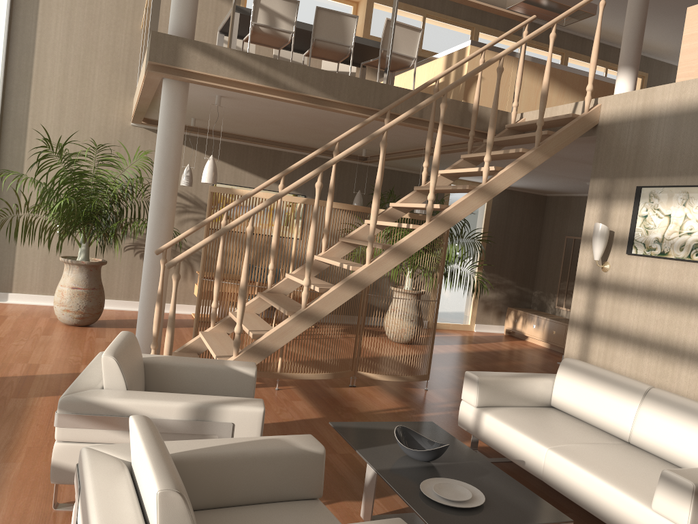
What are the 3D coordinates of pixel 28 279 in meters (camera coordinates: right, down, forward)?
(-3.94, 0.21, 7.45)

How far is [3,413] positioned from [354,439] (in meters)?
2.29

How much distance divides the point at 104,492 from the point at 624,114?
4257 millimetres

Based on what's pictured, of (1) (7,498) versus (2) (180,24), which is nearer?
(1) (7,498)

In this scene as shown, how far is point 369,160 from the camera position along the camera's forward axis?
859cm

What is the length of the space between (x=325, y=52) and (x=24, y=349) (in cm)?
397

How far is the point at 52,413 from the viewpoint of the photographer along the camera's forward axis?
3.95m

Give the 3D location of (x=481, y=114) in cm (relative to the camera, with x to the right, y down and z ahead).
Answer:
(122, -136, 556)

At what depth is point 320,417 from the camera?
4566 mm

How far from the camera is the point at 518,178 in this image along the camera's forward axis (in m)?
4.50

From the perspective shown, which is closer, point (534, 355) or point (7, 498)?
point (7, 498)

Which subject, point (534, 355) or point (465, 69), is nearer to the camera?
point (465, 69)

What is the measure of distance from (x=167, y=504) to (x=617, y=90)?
6178mm

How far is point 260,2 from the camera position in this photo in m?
5.60

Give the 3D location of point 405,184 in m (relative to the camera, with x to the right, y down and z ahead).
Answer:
(0.87, -1.18, 9.20)

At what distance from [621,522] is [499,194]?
7468mm

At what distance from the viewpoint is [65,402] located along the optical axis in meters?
2.61

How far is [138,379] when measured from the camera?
10.1 feet

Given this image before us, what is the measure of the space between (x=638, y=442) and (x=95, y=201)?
5.43 meters

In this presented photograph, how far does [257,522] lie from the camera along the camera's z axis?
2091mm

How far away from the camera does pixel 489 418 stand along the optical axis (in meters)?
3.85

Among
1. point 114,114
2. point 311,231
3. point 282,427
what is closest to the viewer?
point 311,231

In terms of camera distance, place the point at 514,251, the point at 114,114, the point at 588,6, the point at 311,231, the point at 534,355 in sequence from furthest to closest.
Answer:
1. the point at 514,251
2. the point at 534,355
3. the point at 114,114
4. the point at 588,6
5. the point at 311,231
